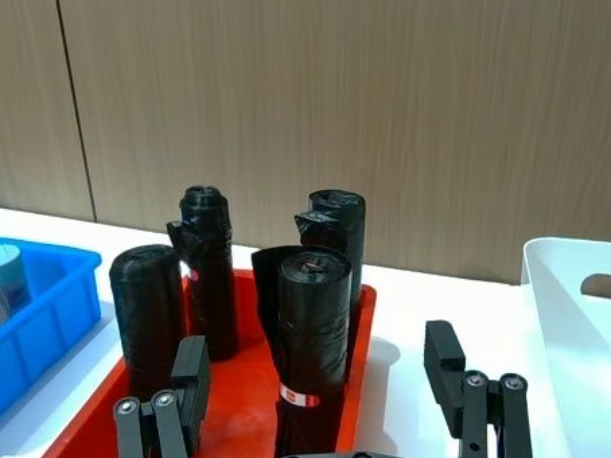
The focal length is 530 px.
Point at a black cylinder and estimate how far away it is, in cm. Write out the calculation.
Position in the image: (147, 272)
Endpoints: (119, 327), (181, 317)
Span in pixels = sqrt((181 - 119)^2 + (327 - 317)^2) = 63 px
Real span ≈ 4.0 cm
Depth = focal length * real span / span in pixels = 530 * 4.0 / 63 = 33.7 cm
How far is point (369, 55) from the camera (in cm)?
56.5
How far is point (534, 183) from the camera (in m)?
0.559
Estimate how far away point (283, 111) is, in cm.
61.8
